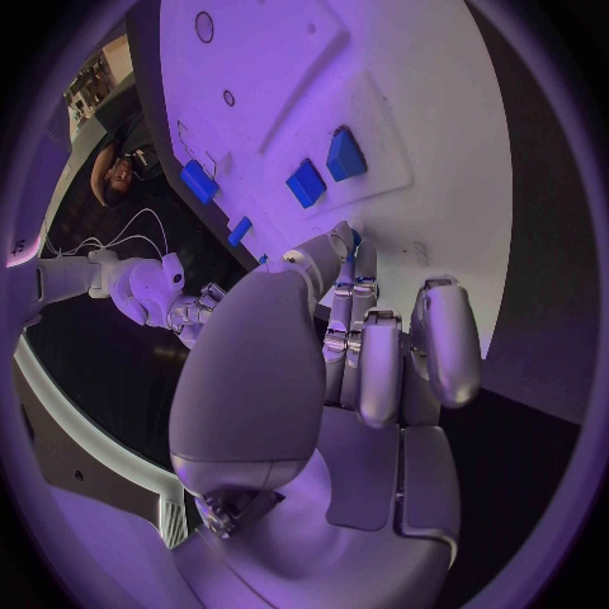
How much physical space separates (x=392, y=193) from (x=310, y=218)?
0.093 m

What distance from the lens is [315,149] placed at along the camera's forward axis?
0.093 m

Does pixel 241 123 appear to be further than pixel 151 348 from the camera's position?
No

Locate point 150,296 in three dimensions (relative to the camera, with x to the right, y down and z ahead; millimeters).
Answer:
(-313, -17, 264)

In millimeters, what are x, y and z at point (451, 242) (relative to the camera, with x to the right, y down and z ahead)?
(91, -32, 84)

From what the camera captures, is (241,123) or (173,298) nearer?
(241,123)

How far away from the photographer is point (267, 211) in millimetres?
207

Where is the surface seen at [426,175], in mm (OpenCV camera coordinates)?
(64, -55, 68)

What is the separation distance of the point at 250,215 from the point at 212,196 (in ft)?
0.260

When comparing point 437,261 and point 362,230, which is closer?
point 437,261

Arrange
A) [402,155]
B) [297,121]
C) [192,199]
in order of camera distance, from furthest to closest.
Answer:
[192,199] > [297,121] > [402,155]

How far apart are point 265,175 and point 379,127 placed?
12.2 cm

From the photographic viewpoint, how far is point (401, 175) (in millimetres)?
74

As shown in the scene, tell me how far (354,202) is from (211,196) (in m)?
0.239

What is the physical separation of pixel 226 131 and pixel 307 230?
123 millimetres

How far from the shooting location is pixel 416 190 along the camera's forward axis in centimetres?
7.9

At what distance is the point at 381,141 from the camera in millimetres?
67

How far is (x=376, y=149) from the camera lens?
72 millimetres

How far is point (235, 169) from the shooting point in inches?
6.88

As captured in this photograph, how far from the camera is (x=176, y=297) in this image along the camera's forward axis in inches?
11.71

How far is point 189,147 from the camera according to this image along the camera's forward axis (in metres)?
0.154

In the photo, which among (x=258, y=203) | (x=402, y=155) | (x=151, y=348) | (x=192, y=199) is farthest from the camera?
(x=151, y=348)

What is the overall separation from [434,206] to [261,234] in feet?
0.782
